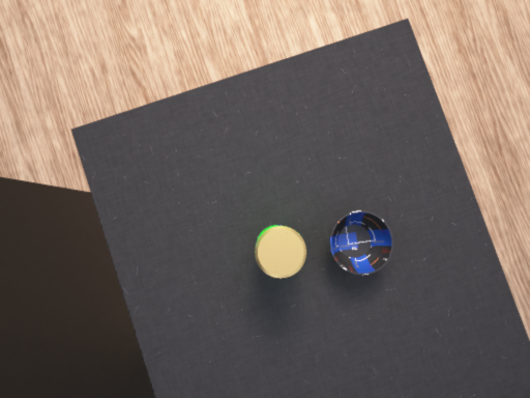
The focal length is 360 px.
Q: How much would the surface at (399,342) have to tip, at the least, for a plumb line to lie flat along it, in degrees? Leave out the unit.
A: 90
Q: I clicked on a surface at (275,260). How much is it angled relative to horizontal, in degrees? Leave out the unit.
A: 0
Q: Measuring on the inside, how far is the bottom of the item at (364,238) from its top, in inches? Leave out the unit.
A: 1.7
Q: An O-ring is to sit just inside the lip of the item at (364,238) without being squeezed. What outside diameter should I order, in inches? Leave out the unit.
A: 3.8
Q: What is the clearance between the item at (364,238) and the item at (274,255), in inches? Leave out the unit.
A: 1.8
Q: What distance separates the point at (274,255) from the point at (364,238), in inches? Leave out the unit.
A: 7.6
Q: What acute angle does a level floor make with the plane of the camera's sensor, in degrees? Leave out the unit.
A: 4
